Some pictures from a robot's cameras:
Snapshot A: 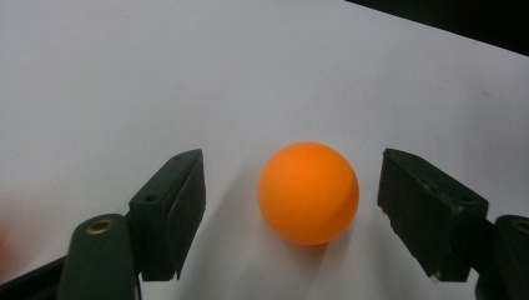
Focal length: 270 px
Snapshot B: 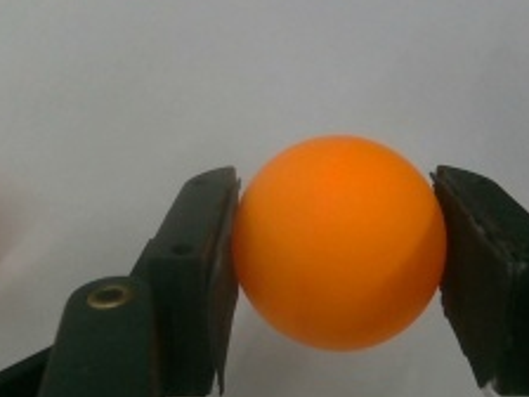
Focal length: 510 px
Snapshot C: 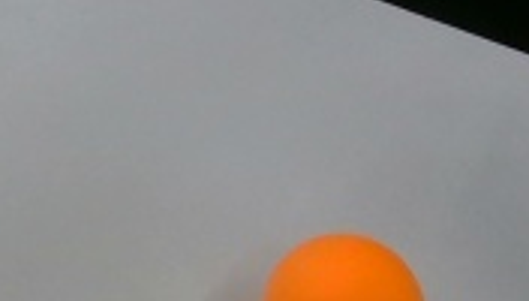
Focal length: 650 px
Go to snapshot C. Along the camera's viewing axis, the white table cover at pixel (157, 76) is 27.9 cm out.
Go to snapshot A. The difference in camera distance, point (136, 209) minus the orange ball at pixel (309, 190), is -2.9 cm.
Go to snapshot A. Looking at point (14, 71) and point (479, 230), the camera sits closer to point (479, 230).
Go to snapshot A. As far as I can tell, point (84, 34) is 20.0 cm from the camera.
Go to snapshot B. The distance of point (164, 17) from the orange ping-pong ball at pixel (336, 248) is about 17.3 cm.
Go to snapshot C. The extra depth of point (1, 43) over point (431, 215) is 4.0 cm.
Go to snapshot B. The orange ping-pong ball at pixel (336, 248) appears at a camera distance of 7.2 cm.
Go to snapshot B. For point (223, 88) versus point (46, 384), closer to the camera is point (46, 384).
